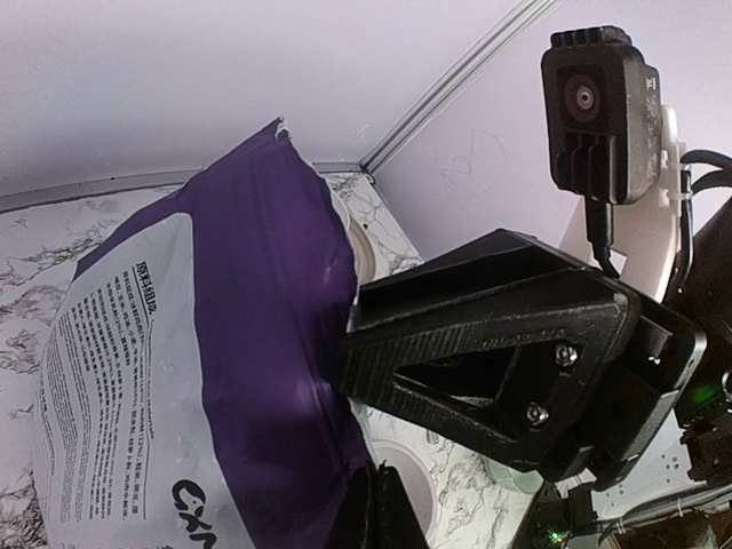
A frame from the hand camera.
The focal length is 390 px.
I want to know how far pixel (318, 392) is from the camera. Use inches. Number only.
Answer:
3.8
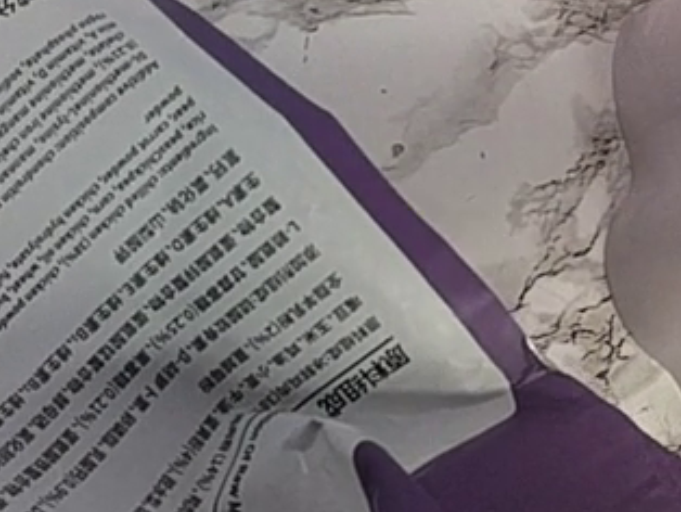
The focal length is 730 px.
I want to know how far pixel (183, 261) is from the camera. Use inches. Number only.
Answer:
4.9
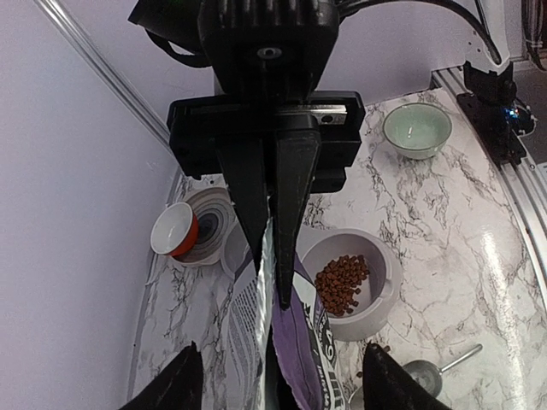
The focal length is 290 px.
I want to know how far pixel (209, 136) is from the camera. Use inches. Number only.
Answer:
5.0
